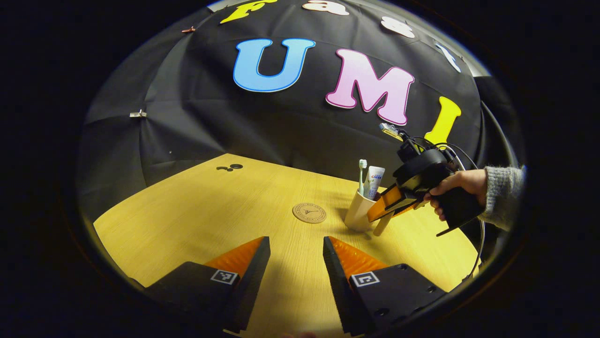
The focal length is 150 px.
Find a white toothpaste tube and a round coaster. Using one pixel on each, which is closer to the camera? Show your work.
White toothpaste tube: at (376, 172), depth ≈ 32.5 cm
Round coaster: at (309, 212), depth ≈ 38.3 cm
Compare the depths: 32.5 < 38.3
Closer: white toothpaste tube
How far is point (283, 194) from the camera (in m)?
0.456
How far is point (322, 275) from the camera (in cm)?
20.0
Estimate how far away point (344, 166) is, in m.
0.655
